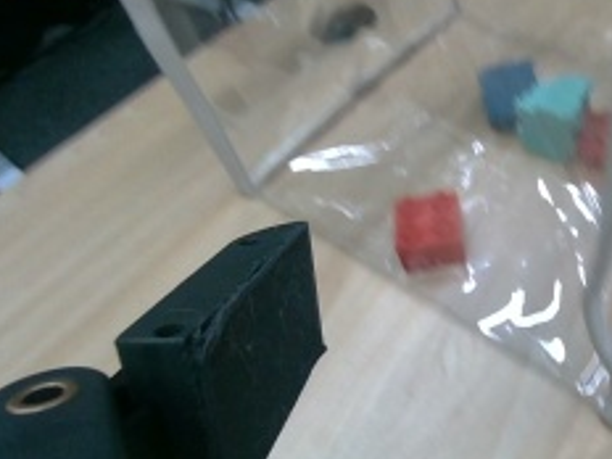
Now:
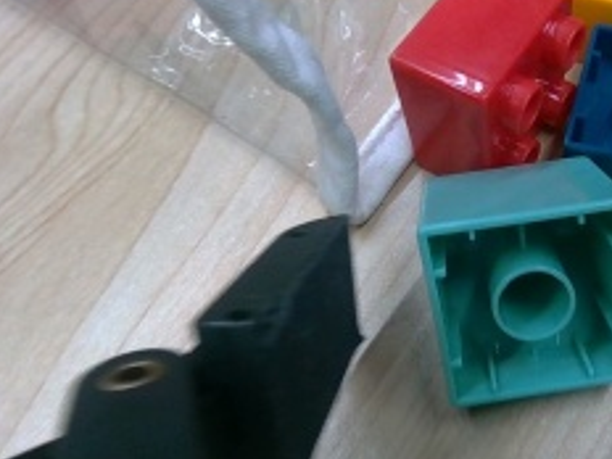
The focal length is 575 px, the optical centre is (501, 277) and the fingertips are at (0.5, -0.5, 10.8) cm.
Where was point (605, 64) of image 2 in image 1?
out of view
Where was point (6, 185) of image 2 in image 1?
[425, 397]
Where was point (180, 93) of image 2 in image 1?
[508, 346]
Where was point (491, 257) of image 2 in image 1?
out of view
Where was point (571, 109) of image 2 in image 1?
out of view
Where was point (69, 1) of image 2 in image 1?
[437, 289]
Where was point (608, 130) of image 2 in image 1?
out of view
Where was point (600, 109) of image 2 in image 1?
out of view
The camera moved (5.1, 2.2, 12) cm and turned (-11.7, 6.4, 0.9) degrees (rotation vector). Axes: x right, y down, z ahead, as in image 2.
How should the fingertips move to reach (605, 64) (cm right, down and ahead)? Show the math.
In image 1: out of view, so can't triangulate
Depth ≈ 12.0 cm
Right of the camera = (x - centre x) · depth / focal length = (605 - 501) · 12.0 / 575 = 2.2 cm
Down from the camera = (y - centre y) · depth / focal length = (64 - 277) · 12.0 / 575 = -4.4 cm
Offset = (right, down, depth) - fingertips = (2.2, -4.4, 12.0) - (0.5, -0.5, 10.8) = (1.7, -3.9, 1.2) cm
If I closed now, would that point be between the fingertips? no
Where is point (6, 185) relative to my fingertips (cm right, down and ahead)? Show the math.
In image 1: (425, 397)
Lens distortion: small
With the camera's turn undone = (425, 397) rotated by (11.7, -6.4, -0.9) degrees = (362, 281)
Parallax in x = 362 - 6 = 356 px
Pixels from centre = 362 - 501 = -139 px
Depth = (focal length · move right - pixels from centre · move ahead) / parallax = (575 · 5.1 - (-139) · 12) / 356 = (2932.5 - (-1668)) / 356 = 4600.5 / 356 = 12.9 cm
Right of the camera = (x - centre x) · depth / focal length = (6 - 501) · 12.9 / 575 = -11.1 cm
Down from the camera = (y - centre y) · depth / focal length = (185 - 277) · 12.9 / 575 = -2.1 cm
Offset = (right, down, depth) - fingertips = (-11.1, -2.1, 12.9) - (0.5, -0.5, 10.8) = (-11.6, -1.6, 2.1) cm
If I closed now, would that point be between the fingertips? no
